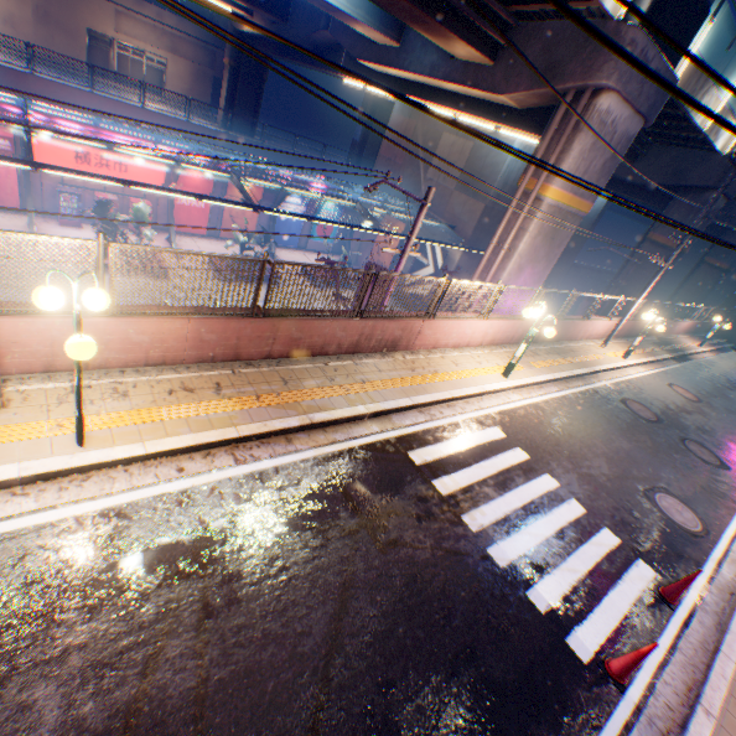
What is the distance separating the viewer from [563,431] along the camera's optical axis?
11.0m

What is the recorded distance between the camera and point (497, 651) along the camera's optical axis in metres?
5.24

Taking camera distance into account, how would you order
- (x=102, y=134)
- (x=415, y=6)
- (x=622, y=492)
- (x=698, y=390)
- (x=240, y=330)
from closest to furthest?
(x=240, y=330) < (x=622, y=492) < (x=415, y=6) < (x=698, y=390) < (x=102, y=134)

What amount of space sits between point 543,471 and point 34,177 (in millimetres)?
29051

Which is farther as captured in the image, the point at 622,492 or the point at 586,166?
the point at 586,166

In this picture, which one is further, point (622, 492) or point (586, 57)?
point (586, 57)

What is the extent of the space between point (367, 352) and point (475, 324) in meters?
4.06

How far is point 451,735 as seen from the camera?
14.1 ft

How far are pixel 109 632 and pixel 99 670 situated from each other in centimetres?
33

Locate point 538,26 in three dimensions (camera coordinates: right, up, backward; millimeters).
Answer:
(5345, 10715, -12612)

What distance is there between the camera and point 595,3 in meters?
10.7

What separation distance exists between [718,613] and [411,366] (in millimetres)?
7576

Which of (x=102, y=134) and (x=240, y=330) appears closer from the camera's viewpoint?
(x=240, y=330)

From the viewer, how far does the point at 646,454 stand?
11608mm

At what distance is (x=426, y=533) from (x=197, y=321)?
532 cm

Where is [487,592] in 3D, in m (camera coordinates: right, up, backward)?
(1.77, -3.35, -5.92)

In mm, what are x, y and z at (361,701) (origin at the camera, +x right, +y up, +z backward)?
(-76, -3594, -4246)

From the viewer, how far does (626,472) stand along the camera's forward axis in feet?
33.9

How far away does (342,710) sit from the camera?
413 centimetres

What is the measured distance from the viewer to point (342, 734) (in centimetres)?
397

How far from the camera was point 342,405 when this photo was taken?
26.5 feet

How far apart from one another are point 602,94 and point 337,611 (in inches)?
592

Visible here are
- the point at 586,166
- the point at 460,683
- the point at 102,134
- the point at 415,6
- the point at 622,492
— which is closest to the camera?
the point at 460,683
